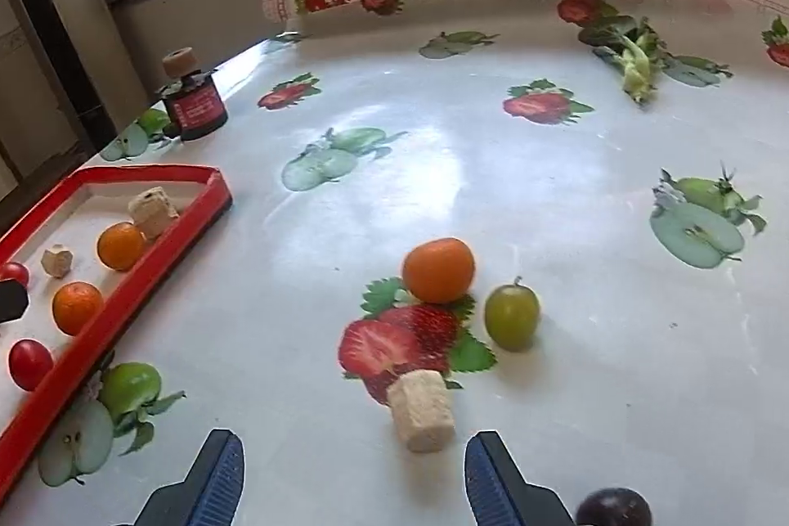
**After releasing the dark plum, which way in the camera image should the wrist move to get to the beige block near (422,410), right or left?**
Left

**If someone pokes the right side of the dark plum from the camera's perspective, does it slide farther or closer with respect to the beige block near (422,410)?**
Closer

